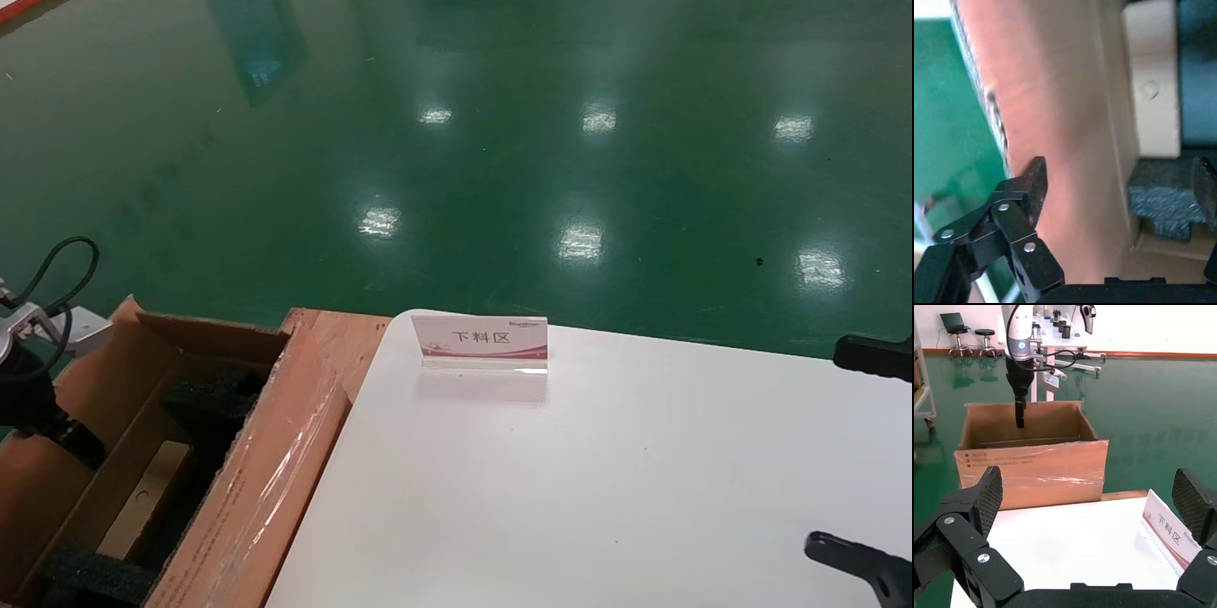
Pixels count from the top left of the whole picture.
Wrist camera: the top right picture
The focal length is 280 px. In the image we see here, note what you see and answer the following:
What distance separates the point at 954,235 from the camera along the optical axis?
0.10 metres

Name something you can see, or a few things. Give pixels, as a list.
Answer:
- foam block (1158,190)

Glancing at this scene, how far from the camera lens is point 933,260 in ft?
0.30

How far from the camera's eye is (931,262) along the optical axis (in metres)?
0.09

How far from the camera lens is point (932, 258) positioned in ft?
0.30

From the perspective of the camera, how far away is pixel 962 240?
0.337ft

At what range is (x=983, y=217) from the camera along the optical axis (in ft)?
0.38
